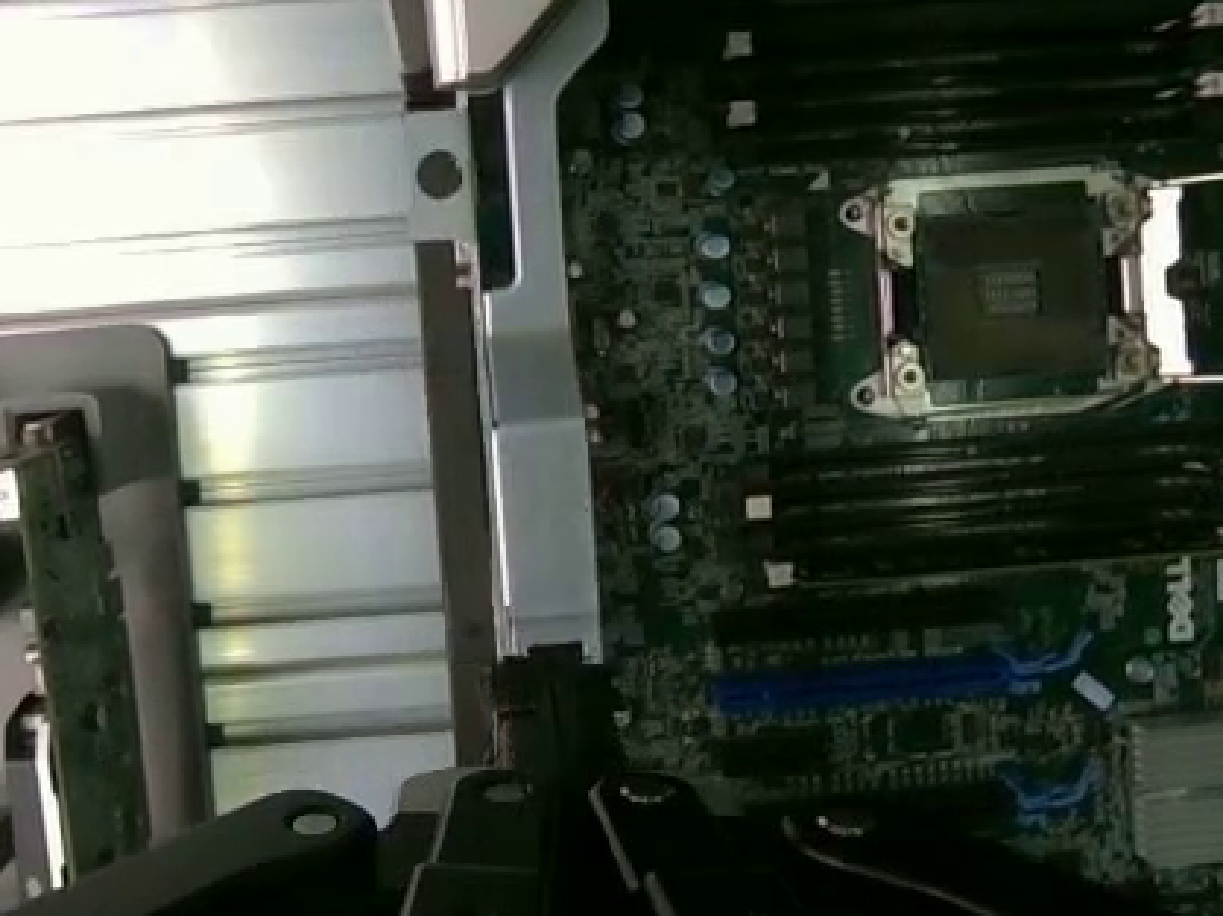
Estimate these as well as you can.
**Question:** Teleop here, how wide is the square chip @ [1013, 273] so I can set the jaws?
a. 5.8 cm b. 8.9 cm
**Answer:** a.

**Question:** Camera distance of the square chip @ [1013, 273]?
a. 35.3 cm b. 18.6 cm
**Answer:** a.

